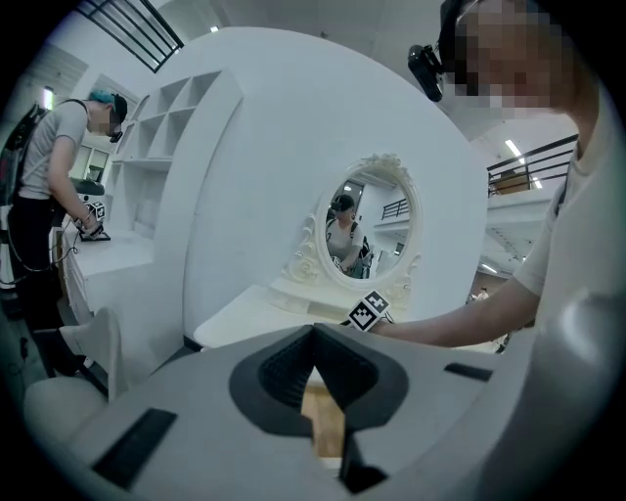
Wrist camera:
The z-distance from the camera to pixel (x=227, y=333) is 36cm.
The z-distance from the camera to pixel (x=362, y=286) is 71cm.
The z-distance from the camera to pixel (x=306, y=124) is 68cm.
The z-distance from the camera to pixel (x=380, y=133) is 65cm.
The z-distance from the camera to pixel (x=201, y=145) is 60cm.
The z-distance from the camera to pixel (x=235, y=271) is 78cm.
